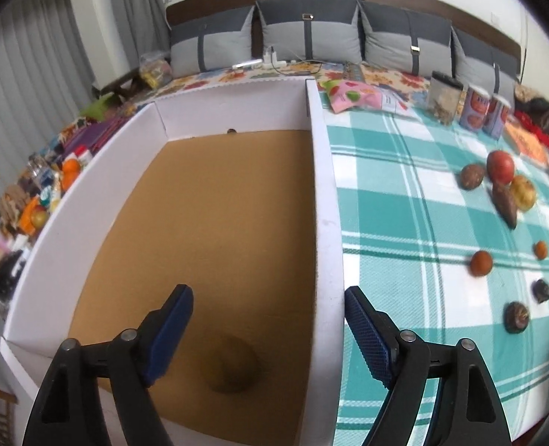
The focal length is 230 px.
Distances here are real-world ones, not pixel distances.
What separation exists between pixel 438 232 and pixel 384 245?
85 millimetres

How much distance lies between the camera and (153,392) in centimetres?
15.0

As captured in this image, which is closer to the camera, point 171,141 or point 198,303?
point 198,303

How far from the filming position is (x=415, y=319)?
0.598 feet

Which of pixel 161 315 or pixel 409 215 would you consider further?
pixel 409 215

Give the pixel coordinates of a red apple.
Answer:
(500, 166)

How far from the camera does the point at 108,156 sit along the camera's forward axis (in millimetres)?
263

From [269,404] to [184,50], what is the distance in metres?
1.584

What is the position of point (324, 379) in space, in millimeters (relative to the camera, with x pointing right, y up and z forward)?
(22, -68, 82)

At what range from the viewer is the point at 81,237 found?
0.733 feet

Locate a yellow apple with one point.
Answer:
[523, 192]

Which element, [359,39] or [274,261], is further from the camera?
[359,39]

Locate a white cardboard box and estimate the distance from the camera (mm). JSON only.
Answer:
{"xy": [319, 189], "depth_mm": 154}

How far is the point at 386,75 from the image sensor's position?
870 mm

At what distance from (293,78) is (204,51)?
1.119 metres

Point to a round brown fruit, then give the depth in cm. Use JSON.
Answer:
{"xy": [233, 364], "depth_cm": 17.0}

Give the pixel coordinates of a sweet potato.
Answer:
(504, 204)

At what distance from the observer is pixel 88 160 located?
1.859 ft

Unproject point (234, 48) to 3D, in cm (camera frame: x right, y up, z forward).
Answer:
(-21.5, 99.6, 102.3)

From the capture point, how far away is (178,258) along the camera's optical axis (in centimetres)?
24.4

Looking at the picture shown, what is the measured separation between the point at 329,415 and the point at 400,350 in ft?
0.136

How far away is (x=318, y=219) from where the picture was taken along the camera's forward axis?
13.9 cm
